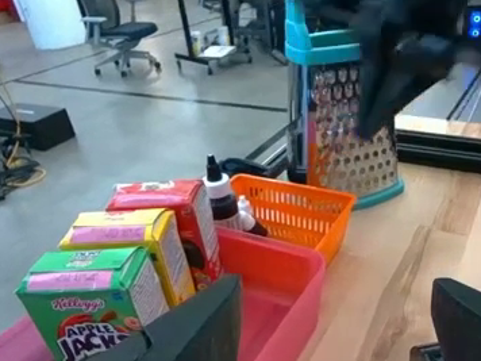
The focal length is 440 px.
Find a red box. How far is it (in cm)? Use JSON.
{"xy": [179, 195], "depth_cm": 35.1}
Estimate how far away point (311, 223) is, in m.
0.50
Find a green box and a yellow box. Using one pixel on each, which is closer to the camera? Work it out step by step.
Green box: pixel (92, 295), depth ≈ 26.8 cm
Yellow box: pixel (142, 227), depth ≈ 30.8 cm
Comparison: 26.8 < 30.8
Answer: green box
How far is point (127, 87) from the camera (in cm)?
397.8
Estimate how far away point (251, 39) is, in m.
4.44
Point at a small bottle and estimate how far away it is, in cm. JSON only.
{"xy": [223, 200], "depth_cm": 42.7}
